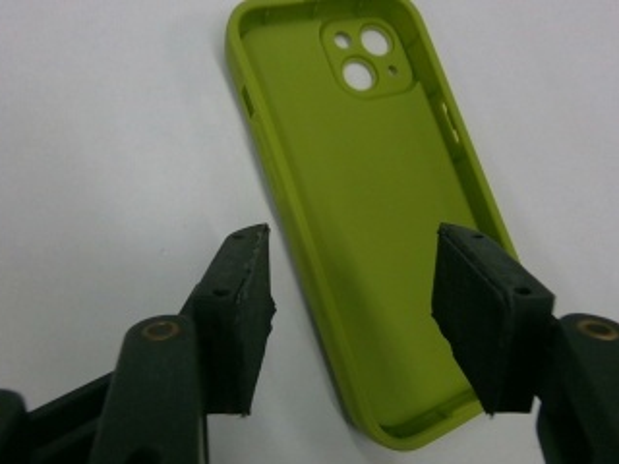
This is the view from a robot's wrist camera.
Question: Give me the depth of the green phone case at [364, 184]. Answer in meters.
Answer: 0.149 m

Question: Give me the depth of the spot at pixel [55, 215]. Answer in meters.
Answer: 0.123 m

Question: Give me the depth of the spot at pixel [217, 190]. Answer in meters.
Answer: 0.137 m

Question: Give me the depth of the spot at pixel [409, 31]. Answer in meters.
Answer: 0.162 m

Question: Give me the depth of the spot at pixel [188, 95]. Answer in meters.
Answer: 0.141 m

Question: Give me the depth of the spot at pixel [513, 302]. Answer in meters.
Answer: 0.068 m

